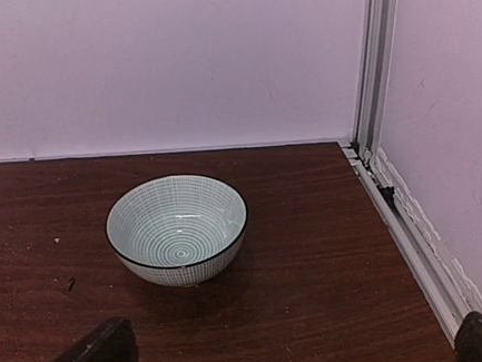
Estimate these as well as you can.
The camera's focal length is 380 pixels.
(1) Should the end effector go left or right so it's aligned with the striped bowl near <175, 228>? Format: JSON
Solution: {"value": "left"}
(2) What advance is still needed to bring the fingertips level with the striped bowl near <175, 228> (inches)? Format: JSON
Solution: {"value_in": 7.5}
